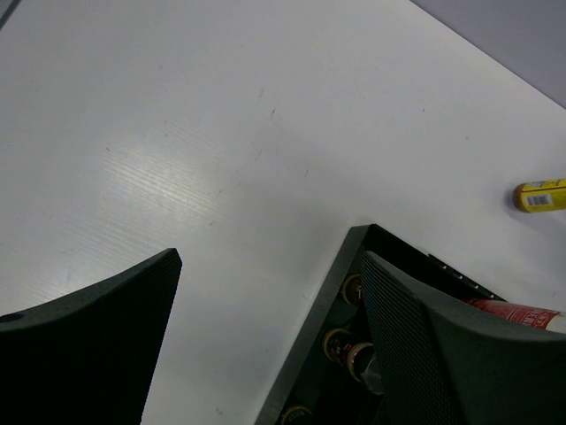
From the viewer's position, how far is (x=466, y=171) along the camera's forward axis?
19.70 inches

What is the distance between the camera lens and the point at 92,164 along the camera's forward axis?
374 mm

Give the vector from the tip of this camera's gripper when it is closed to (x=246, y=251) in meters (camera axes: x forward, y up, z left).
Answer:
(0.259, -0.025, 0.036)

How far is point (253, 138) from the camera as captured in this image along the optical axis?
42.2 centimetres

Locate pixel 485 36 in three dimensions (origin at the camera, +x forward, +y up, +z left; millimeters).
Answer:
(514, 267, -306)

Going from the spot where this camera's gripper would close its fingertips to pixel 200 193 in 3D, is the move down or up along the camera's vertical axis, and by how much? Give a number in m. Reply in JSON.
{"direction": "up", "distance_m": 0.042}

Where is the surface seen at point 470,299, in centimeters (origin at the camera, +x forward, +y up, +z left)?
(43.4, -10.7, -23.9)

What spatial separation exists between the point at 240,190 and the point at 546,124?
19.96 inches

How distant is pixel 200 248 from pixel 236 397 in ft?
0.571

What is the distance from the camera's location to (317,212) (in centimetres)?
43.5

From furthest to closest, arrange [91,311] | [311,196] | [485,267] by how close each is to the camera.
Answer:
[485,267] → [311,196] → [91,311]

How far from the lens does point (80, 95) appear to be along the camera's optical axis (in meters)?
0.377

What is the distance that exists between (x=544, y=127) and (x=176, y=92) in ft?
1.842

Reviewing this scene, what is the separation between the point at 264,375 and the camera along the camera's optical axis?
402 millimetres

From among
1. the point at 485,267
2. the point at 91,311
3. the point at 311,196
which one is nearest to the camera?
the point at 91,311

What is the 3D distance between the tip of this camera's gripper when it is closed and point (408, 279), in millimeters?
61

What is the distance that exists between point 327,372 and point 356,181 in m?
0.241

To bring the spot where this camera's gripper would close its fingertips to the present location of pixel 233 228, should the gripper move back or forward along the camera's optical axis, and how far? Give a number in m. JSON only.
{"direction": "forward", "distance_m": 0.257}

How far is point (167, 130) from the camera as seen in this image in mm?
397

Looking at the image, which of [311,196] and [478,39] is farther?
[478,39]

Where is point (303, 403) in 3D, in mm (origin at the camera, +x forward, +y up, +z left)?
(406, -222, -26)

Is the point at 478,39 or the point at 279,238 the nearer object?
the point at 279,238

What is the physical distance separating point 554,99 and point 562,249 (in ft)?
0.800

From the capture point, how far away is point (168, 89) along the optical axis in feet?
1.318

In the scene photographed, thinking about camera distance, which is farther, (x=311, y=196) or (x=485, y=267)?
(x=485, y=267)

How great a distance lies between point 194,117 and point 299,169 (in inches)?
5.54

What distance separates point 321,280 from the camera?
42.9 centimetres
